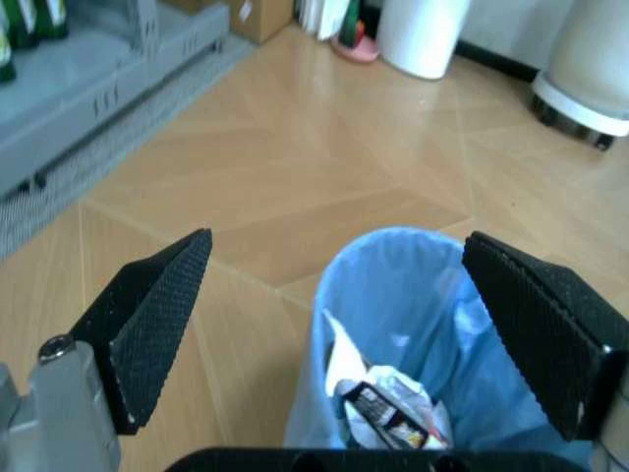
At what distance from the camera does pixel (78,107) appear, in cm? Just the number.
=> 60.0
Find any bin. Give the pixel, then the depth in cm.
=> (413,325), 34.7 centimeters
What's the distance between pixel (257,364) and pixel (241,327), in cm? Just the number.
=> 5.4
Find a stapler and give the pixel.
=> not in the image
